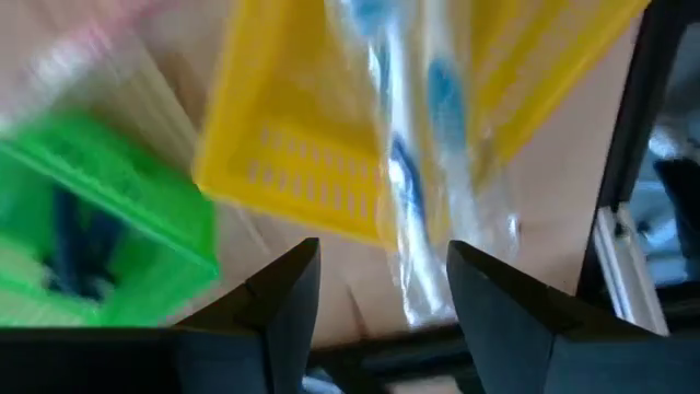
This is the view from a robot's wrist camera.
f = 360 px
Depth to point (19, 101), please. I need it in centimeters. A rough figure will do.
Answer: That's 17 centimeters.
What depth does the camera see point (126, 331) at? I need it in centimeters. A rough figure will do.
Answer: Roughly 4 centimeters.
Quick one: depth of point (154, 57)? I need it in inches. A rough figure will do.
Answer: It's about 7 inches away.
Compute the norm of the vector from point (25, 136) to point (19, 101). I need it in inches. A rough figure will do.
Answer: It's about 2 inches.
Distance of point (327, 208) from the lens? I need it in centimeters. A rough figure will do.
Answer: Estimated at 16 centimeters.
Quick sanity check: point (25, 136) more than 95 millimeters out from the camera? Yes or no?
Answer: yes
